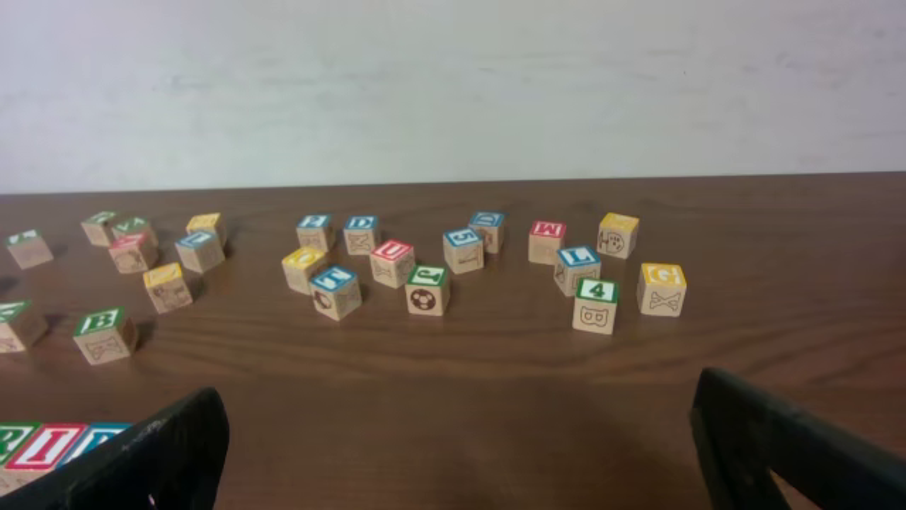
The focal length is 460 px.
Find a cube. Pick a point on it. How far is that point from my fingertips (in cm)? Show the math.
Where the fingertips would meet: pixel (447, 421), depth ≈ 9.5 cm
Cube: pixel (658, 292), depth ≈ 35.4 cm
Ahead = object depth − fingertip depth = 35.4 − 9.5 = 25.9 cm
Right of the fingertips ≈ 16.3 cm
Down from the fingertips ≈ -0.4 cm
Total distance = √(ahead² + right² + down²) = √(25.9² + 16.3² + (-0.4)²) = 30.6 cm
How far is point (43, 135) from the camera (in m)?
0.640
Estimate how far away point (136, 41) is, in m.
0.564
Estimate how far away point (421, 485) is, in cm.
25.6
